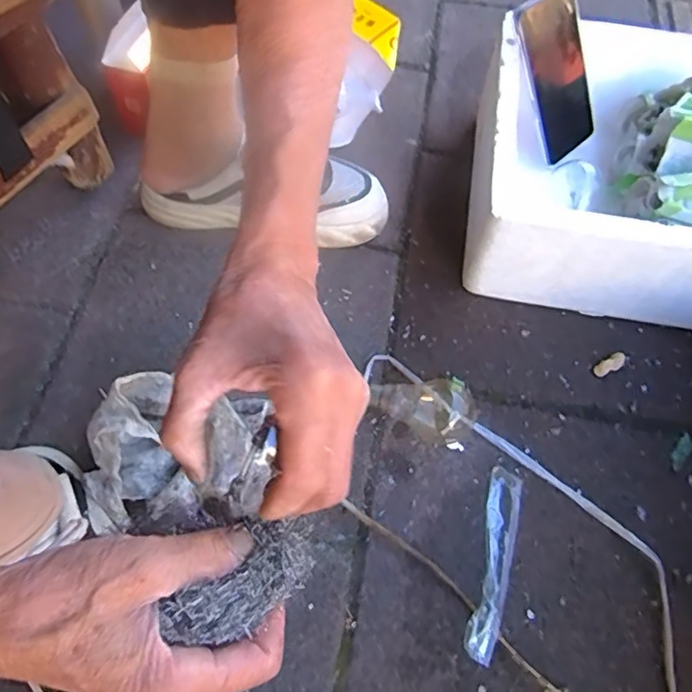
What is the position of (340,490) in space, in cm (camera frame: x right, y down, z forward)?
(-0.3, 6.5, 26.4)

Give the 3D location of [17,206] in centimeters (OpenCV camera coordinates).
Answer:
(-34.6, -14.7, 61.2)

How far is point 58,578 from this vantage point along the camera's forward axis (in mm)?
221

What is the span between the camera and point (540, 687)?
1.409ft

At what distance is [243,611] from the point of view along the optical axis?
0.250 m

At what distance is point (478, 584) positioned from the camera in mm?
462

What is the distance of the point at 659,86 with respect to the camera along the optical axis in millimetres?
622

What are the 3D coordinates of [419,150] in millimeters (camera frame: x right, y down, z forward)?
(86, -231, 687)

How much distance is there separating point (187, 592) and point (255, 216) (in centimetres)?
17.5

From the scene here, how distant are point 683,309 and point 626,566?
0.244 m

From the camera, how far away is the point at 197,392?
261 mm

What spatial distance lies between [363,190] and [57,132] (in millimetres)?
284

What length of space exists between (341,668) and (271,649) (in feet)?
0.681

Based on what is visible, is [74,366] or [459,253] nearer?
[74,366]

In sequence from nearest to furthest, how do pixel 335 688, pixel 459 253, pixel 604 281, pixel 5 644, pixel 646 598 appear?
pixel 5 644, pixel 335 688, pixel 646 598, pixel 604 281, pixel 459 253

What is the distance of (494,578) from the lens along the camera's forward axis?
0.462m

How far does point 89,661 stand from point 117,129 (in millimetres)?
571

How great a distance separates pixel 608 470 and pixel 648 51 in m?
0.440

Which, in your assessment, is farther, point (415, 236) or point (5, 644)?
point (415, 236)

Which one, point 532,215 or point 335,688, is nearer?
point 335,688

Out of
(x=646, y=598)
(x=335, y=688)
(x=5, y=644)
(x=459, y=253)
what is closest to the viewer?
(x=5, y=644)

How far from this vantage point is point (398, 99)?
725 mm

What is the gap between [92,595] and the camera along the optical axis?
21.9 centimetres
